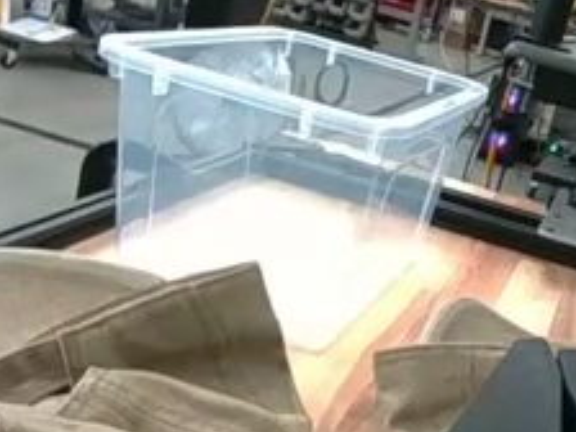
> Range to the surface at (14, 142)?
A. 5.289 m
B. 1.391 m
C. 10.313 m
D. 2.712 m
D
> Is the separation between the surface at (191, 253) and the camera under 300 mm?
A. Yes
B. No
B
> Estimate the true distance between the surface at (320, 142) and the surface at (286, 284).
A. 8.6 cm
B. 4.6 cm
A
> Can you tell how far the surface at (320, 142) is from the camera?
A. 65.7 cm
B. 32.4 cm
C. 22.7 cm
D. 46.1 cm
D
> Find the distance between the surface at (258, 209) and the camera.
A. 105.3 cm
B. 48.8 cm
B
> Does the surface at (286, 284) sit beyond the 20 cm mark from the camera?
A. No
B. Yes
B
